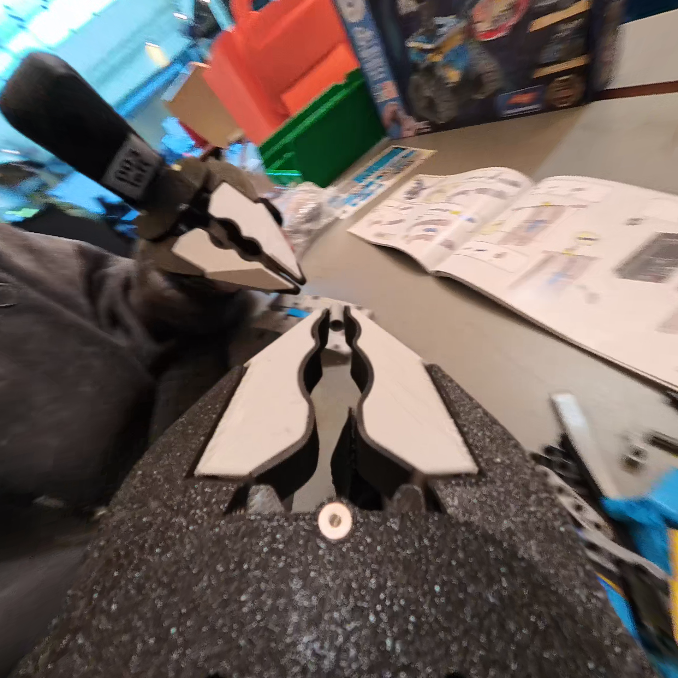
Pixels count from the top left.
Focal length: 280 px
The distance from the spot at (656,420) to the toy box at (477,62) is 43 centimeters.
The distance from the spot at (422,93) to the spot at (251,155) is 102 centimeters.
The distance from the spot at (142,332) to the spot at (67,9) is 657 centimeters.
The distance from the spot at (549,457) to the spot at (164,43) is 678 centimeters.
